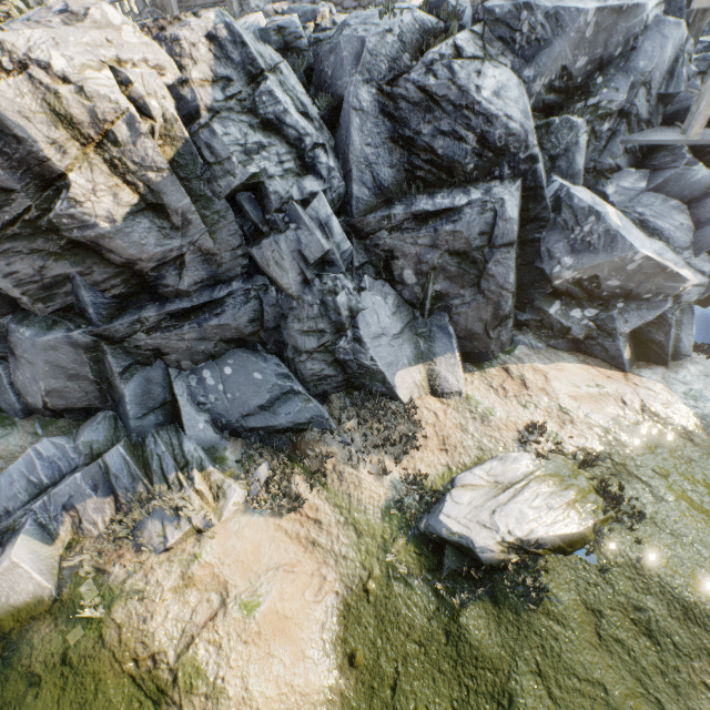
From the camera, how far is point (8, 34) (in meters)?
5.02

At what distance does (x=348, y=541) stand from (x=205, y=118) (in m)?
8.67

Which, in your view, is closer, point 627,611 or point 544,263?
point 627,611

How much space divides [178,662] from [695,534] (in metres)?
10.3

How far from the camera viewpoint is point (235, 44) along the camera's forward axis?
23.0 ft

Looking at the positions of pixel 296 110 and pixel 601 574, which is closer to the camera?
pixel 601 574

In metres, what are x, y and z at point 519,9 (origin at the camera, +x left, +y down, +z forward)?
(-3.84, -8.06, 8.28)

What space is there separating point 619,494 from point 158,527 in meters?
9.83

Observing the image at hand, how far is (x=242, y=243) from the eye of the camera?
307 inches

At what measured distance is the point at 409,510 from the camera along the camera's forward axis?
302 inches

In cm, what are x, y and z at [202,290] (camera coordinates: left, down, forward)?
(341, -145, 795)

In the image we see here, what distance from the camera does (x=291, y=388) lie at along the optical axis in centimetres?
868

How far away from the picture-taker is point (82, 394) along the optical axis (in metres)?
8.40

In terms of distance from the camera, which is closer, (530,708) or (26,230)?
(530,708)

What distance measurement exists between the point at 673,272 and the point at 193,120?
501 inches

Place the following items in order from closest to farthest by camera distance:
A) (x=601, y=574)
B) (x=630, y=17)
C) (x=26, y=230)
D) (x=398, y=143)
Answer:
(x=26, y=230)
(x=601, y=574)
(x=398, y=143)
(x=630, y=17)

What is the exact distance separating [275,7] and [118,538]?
13.6 metres

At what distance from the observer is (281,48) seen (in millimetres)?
8383

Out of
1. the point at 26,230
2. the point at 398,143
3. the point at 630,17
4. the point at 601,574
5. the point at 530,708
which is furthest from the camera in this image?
the point at 630,17

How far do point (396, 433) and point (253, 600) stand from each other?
4463 millimetres

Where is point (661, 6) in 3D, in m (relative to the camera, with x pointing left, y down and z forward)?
(-8.73, -9.93, 10.10)

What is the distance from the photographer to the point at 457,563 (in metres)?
6.93

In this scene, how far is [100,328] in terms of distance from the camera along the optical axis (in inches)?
293
